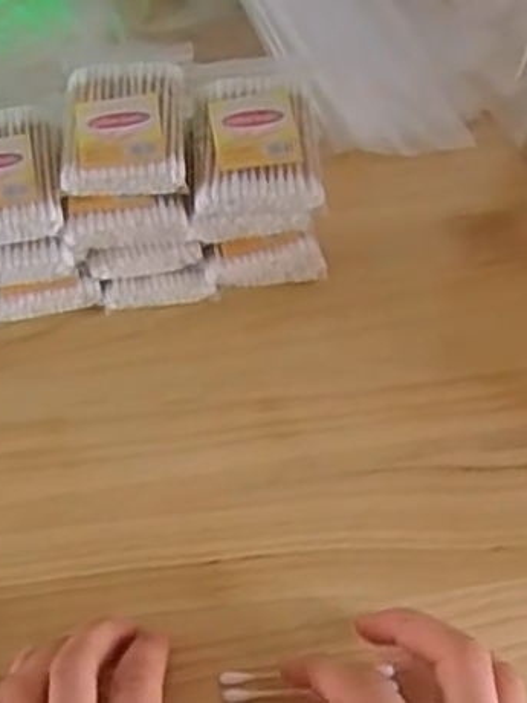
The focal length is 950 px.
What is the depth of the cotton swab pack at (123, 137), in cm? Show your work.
Opposite edges: (125, 64), (124, 196)
Actual size ≈ 6.3 cm
Size in the image = sqrt((125 - 124)^2 + (196 - 64)^2) = 132 px
Depth = focal length * actual size / size in the image = 950 * 6.3 / 132 = 45.3 cm
